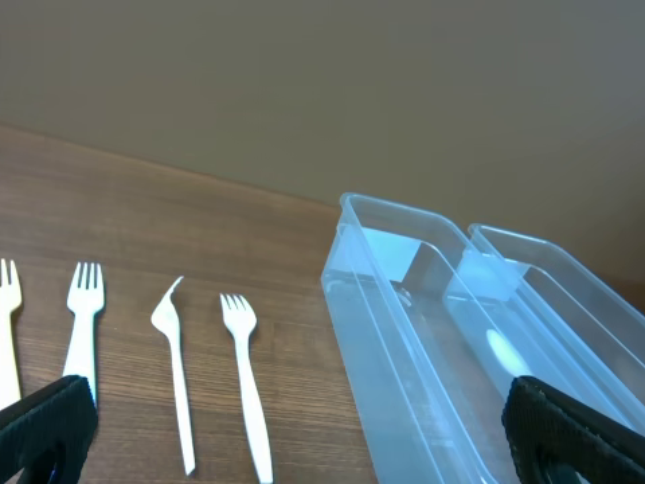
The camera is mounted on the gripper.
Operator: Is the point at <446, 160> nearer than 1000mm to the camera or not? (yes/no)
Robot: Yes
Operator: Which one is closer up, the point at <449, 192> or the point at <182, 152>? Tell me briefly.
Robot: The point at <182, 152>, it seems.
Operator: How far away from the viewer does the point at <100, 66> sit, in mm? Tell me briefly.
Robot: The camera is 517mm from the point at <100, 66>.
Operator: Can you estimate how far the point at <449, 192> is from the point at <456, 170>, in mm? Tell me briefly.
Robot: Straight line: 38mm.
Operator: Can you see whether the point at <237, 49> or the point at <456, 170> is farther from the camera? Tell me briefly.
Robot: My answer is the point at <456, 170>.
